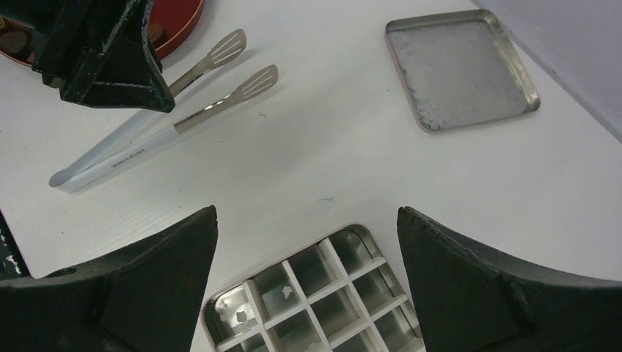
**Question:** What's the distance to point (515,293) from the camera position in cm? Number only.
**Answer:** 6.4

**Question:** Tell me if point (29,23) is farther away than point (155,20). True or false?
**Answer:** false

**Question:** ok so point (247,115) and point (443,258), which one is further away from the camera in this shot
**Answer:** point (247,115)

